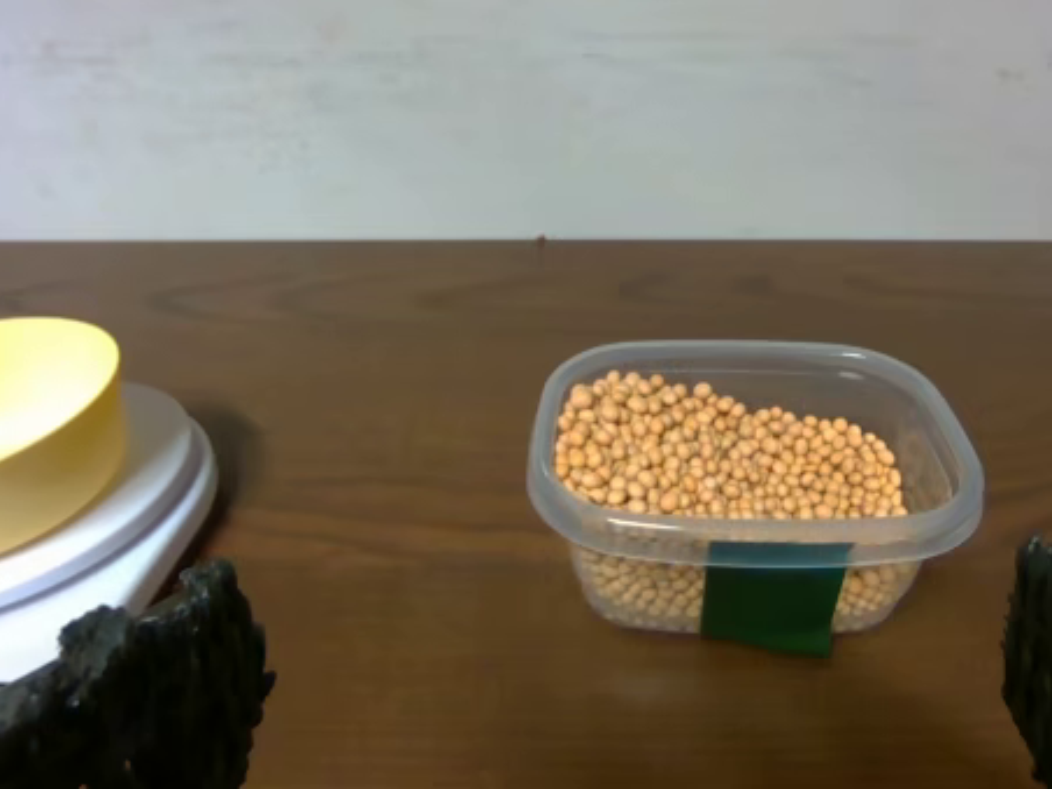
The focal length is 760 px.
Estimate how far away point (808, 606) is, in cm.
26.6
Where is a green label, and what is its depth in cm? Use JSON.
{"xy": [766, 603], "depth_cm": 26.7}
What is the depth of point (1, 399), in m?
0.327
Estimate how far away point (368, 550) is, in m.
0.330
